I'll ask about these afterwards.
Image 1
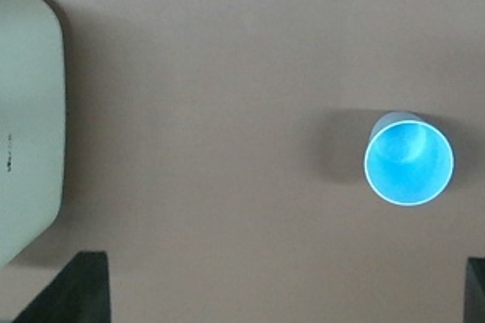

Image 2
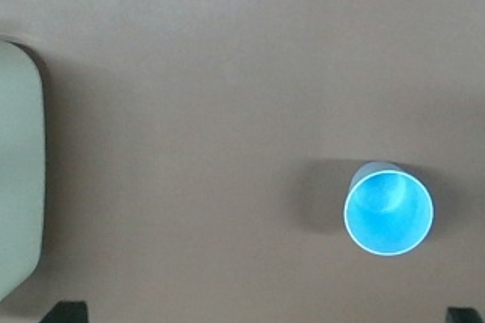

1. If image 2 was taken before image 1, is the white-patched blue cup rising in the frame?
yes
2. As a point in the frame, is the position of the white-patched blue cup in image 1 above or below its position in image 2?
above
